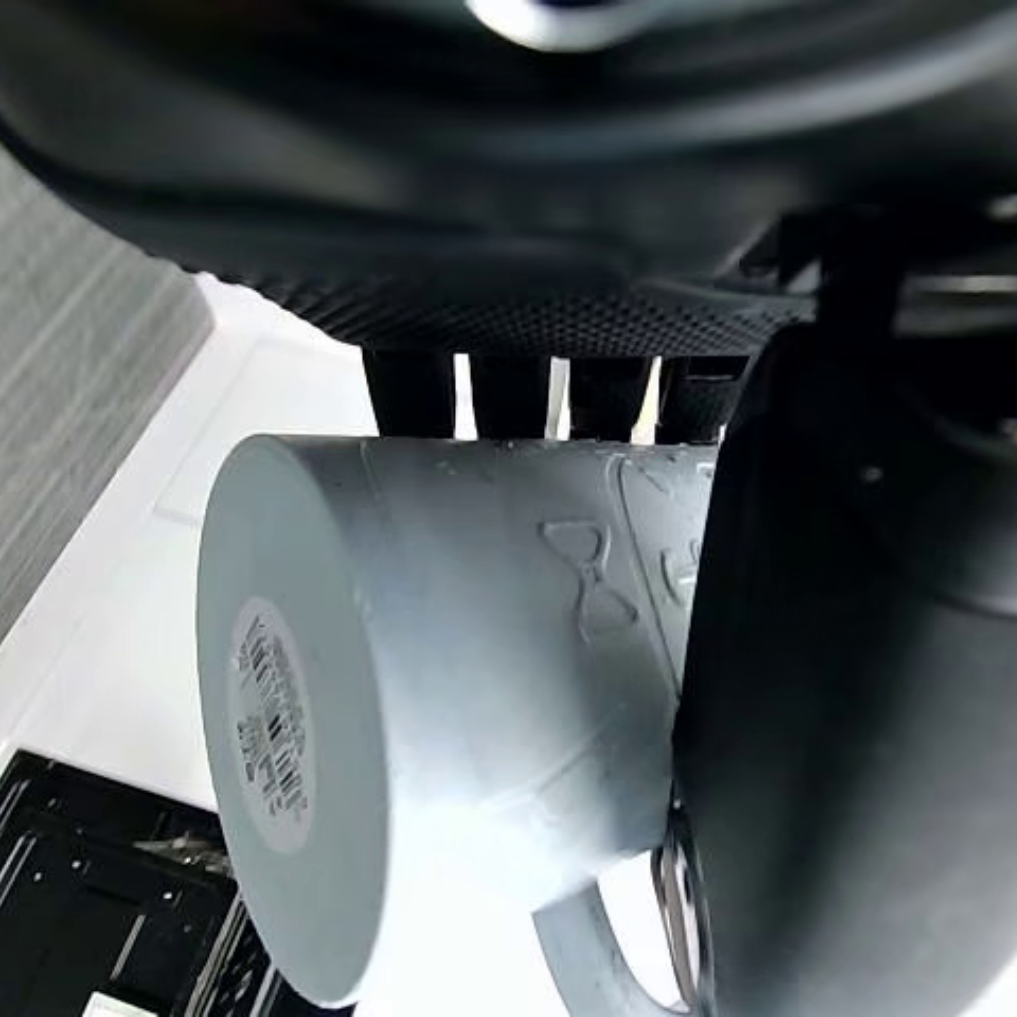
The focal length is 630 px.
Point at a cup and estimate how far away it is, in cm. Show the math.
Pixel: (445, 626)
Edges: (447, 912), (457, 444)
Apparent span = √((457 − 447)² + (912 − 444)²) = 468 px
True span ≈ 5.4 cm
Depth = focal length × true span / apparent span = 630 × 5.4 / 468 = 7.3 cm
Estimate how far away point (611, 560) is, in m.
0.08
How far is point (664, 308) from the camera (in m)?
0.06
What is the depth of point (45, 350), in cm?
96.9
